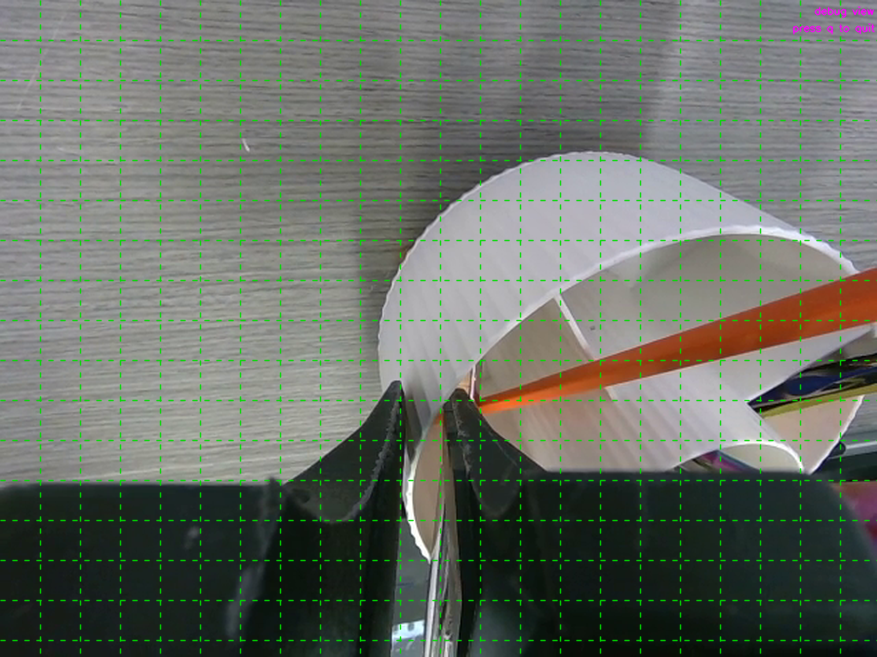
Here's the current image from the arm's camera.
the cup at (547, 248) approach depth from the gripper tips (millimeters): 18
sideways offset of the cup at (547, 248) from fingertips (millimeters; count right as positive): 30
